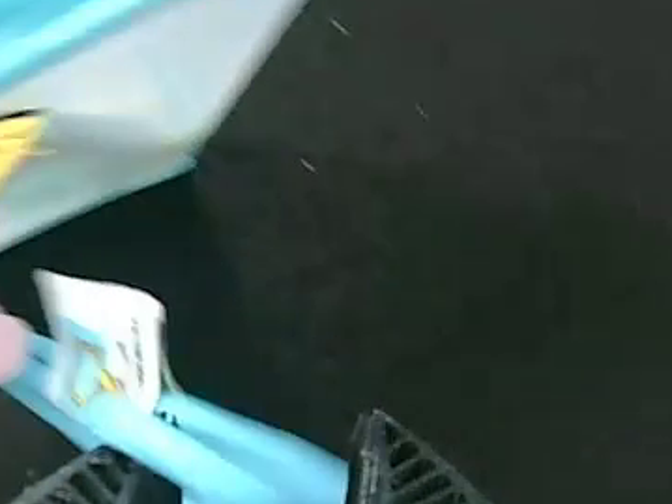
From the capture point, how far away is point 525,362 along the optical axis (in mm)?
313

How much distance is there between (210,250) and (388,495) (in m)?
0.211

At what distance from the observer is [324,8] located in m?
0.353

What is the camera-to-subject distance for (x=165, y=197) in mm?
320

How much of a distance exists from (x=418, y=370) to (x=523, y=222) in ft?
0.231

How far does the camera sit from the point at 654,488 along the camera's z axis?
303 mm

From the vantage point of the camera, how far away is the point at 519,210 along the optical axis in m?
0.332

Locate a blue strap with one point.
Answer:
[242, 499]

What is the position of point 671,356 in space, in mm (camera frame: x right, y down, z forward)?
(119, 38, 319)

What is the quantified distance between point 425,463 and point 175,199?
218 millimetres

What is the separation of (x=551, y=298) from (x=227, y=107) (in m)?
0.142

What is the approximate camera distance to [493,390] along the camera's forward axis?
30.8 cm

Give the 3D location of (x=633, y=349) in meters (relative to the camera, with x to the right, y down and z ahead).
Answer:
(0.106, 0.035, 0.319)

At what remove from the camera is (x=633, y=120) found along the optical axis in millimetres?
349

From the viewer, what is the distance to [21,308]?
0.299 m

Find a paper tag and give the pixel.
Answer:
[105, 343]

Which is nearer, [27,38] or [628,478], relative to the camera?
[27,38]

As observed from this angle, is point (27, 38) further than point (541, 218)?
No
